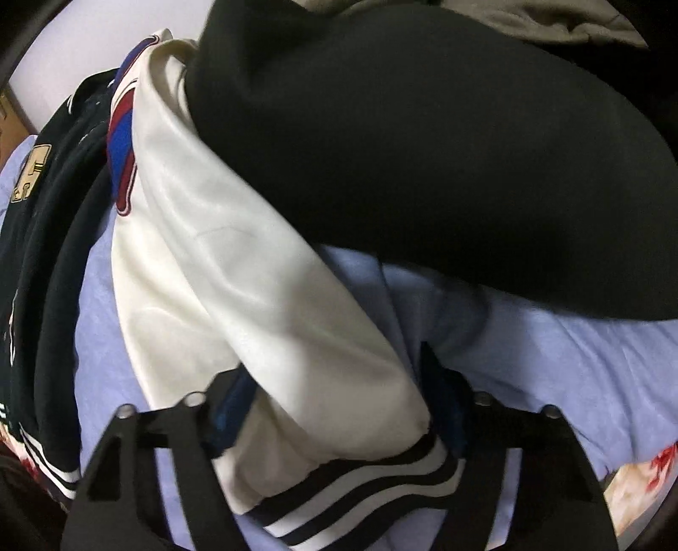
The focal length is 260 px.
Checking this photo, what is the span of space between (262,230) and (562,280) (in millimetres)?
103

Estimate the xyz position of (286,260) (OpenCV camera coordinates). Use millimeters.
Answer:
(-16, -7, 77)

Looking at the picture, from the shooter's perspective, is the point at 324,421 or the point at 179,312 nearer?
the point at 324,421

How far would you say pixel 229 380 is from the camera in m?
0.083

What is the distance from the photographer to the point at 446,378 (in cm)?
9.0

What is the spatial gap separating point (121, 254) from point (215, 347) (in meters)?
0.084

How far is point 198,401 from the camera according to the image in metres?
0.074

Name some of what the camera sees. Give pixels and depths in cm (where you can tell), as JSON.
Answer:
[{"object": "glossy cream sleeve", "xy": [236, 271], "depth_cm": 7.5}, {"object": "striped knit cuff", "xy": [355, 488]}]

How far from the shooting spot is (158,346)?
9.8cm

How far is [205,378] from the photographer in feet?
0.310

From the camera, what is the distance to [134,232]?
0.113 metres

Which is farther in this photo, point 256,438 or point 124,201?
point 124,201

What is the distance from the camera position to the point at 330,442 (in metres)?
0.076

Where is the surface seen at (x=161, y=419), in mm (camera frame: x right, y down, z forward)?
(-59, 46, 63)

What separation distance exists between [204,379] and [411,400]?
8.2 centimetres

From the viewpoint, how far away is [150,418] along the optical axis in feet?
0.203

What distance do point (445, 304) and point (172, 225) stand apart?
10.8 cm
